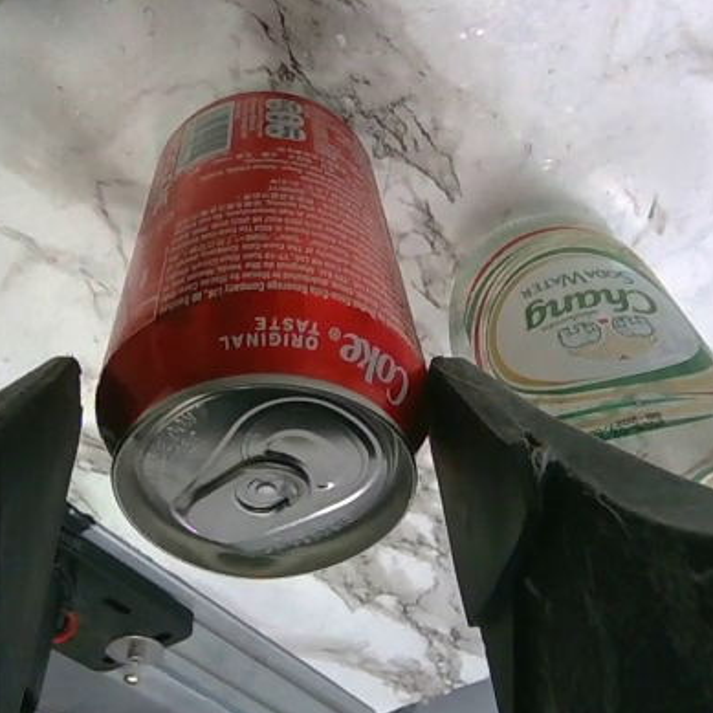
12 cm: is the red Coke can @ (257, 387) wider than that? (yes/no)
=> no
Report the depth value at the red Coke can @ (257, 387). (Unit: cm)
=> 11.9
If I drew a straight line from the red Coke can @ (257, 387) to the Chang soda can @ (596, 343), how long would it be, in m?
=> 0.097
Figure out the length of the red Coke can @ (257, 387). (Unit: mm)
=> 120
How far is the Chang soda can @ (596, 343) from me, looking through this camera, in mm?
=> 175
